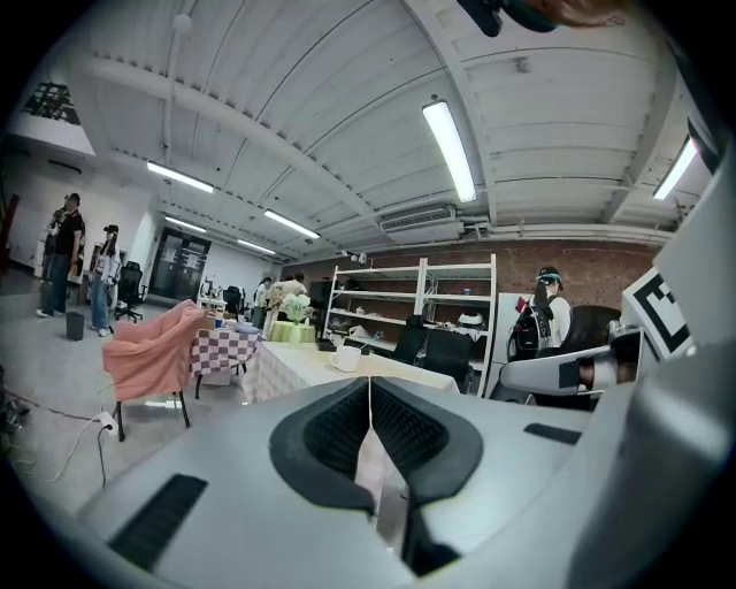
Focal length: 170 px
How far away does the spot at (345, 359) sit from the point where this was shot? Roughly is fine. Tell me briefly. Somewhere near 2 feet.
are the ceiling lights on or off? The ceiling lights are on.
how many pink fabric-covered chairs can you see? There is one pink fabric-covered chair.
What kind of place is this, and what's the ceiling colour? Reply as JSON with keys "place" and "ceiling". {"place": "large indoor workspace", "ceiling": "white"}
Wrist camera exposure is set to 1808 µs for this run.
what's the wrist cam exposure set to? The wrist camera exposure is set to 1808 µs.
